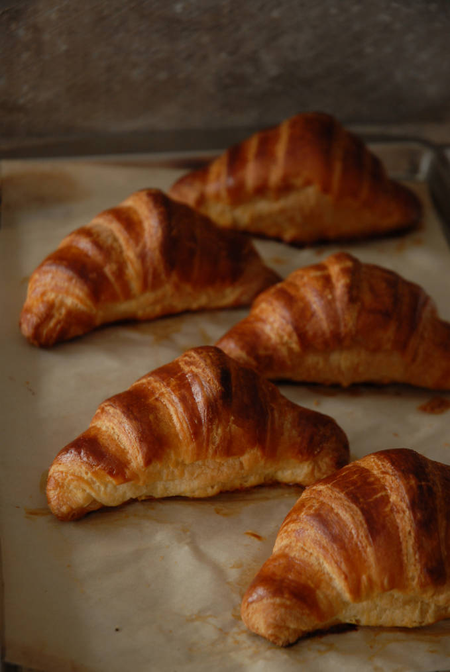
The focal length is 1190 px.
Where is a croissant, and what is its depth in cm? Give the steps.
Position in the image: (191, 439)
Endpoints: (54, 461), (331, 418)
Size in pixels = √((331 − 54)² + (461 − 418)²) = 280 px
Physical size ≈ 13.0 cm
Distance from the camera = focal length × physical size ÷ size in pixels = 1190 × 13.0 ÷ 280 = 55.2 cm
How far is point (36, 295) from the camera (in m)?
0.642
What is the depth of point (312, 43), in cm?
81.3
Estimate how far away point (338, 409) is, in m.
0.619
